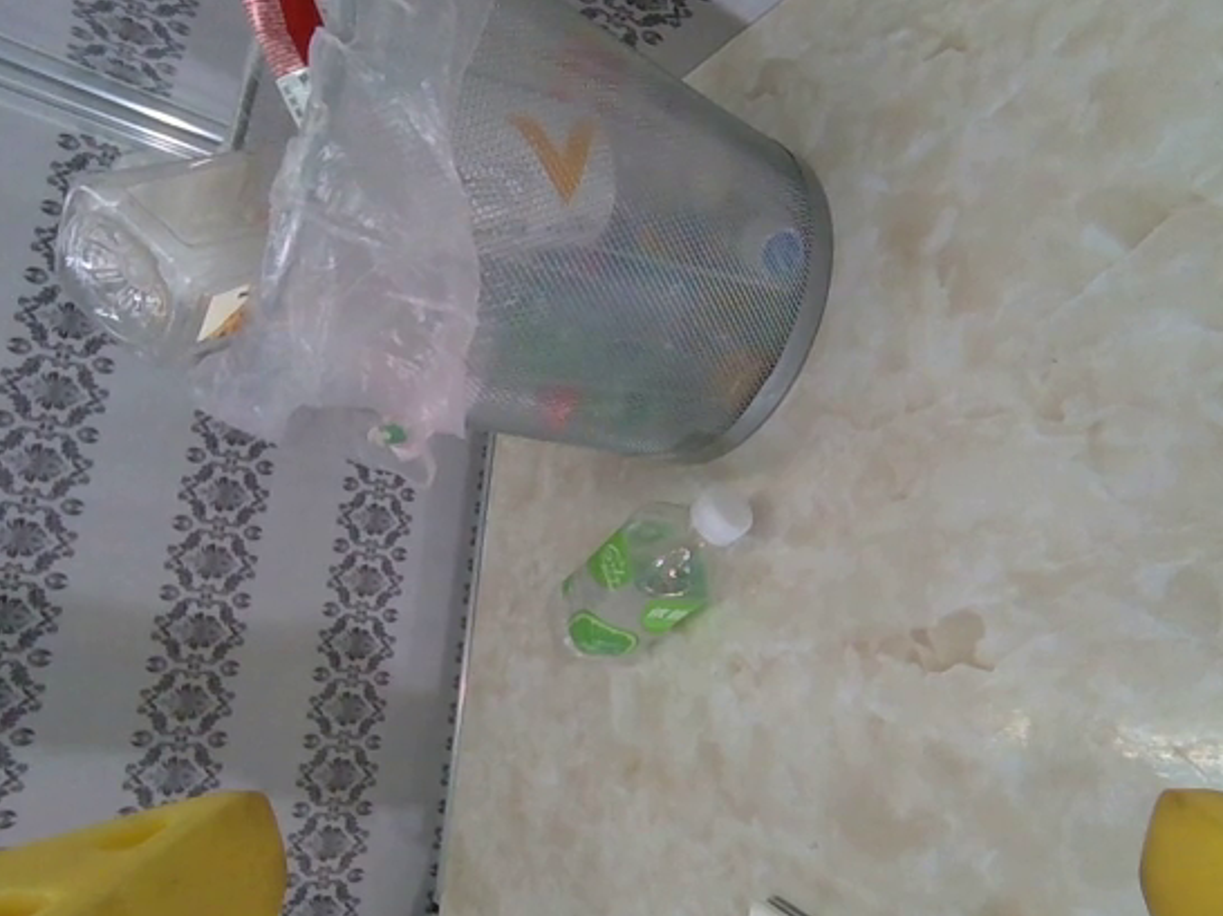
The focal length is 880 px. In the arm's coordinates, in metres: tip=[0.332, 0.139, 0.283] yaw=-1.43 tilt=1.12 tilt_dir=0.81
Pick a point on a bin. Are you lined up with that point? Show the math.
Bin: pixel (666, 249)
Where the gripper would land if it went straight down: right of the image
Gap right in the image ≈ -0.225 m
Gap up in the image ≈ 0.261 m
Image right, in the arm's axes = (cos(yaw), sin(yaw)) = (cos(-1.43), sin(-1.43)) = (0.140, -0.990)
Image up, in the arm's axes = (-sin(yaw), cos(yaw)) = (0.990, 0.140)
Move = gap right · image right + gap up · image up = -0.225 · (0.140, -0.990) + 0.261 · (0.990, 0.140) = (0.227, 0.259) m
New position = tip + move = (0.332, 0.139) + (0.227, 0.259) = (0.559, 0.398) m
Distance to move = √(0.227² + 0.259²) = 0.344 m
Lined up (within 0.02 m)? 0.344 ≥ 0.02, so no
